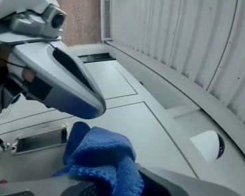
Report the depth value at the point at (130, 22).
[A] 72 centimeters
[B] 439 centimeters
[C] 240 centimeters
[D] 131 centimeters
C
What is the depth value of the point at (143, 122)?
[A] 24 centimeters
[B] 16 centimeters
B
Estimate the distance that separates the point at (187, 101) and the point at (63, 113).
[A] 55 centimeters
[B] 115 centimeters
[C] 500 centimeters
[D] 240 centimeters
B
If I'm looking through this camera, how far away is the point at (54, 80)?
[A] 2 centimeters
[B] 7 centimeters
[C] 4 centimeters
B
How far away from the viewer does the point at (187, 101) sit?
[A] 36 centimeters
[B] 99 centimeters
[C] 60 centimeters
B
